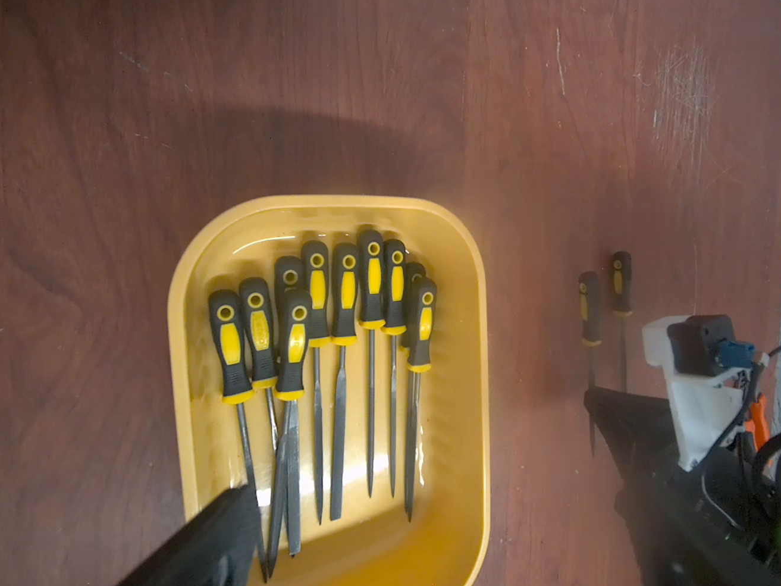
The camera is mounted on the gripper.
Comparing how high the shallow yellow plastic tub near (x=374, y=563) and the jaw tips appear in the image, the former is lower.
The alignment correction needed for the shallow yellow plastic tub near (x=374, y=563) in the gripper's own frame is 5.1 centimetres to the left and 20.6 centimetres down.
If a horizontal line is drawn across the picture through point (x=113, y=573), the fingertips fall above it.
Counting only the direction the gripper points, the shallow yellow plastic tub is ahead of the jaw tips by 9.8 centimetres.
